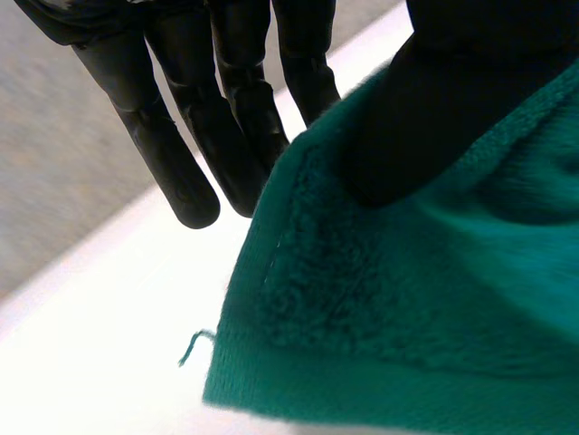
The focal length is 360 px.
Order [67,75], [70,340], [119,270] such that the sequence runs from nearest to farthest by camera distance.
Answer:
[70,340] → [119,270] → [67,75]

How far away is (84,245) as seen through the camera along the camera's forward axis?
0.54m

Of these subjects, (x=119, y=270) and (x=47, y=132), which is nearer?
(x=119, y=270)

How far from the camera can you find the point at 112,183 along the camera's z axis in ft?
1.86

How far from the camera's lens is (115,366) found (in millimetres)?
241

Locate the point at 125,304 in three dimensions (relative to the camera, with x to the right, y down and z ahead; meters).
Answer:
(-0.143, 0.072, 0.305)

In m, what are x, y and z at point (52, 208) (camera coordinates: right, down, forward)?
(-0.366, -0.018, 0.541)

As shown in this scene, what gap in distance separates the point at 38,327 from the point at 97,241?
6.70 inches

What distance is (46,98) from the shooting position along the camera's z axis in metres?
0.50

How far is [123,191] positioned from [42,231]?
13.2cm

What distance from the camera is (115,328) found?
11.11 inches

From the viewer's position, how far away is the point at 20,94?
0.48 m

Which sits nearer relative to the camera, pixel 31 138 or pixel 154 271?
pixel 154 271

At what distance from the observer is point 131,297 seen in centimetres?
30.8

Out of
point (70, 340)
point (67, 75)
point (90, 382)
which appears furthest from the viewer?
point (67, 75)

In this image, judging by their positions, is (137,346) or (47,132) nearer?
(137,346)

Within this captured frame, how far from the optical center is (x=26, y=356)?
326 millimetres

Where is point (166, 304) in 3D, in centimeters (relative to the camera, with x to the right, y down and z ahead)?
(-9.5, 6.4, 27.0)

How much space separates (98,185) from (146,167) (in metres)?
0.08

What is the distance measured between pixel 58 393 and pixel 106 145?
1.308 feet

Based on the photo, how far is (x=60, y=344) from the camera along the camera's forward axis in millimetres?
311

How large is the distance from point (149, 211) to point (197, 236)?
0.607 ft

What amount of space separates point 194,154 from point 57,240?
0.838 feet
